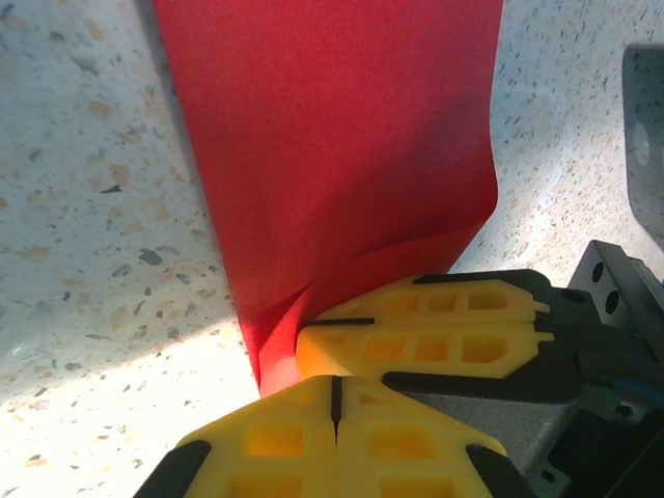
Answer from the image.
Q: What's the range from the camera to the red paper at (332, 134)? Reply in plain English.
A: The red paper at (332, 134) is at a depth of 9.5 cm.
Q: How far does the camera sit from pixel (573, 293)? Reply in plain English.
A: Pixel (573, 293) sits 11.0 cm from the camera.
Q: From the camera, how far is pixel (597, 86)? Reply in plain English.
A: Relative to the camera, pixel (597, 86) sits at a depth of 16.7 cm.
